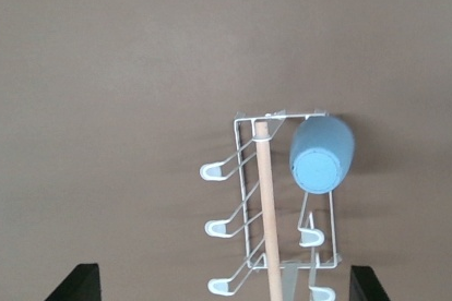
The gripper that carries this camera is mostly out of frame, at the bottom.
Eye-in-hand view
- How far is it from the fingertips to the wooden rod (cm)? Number only.
= 28.3
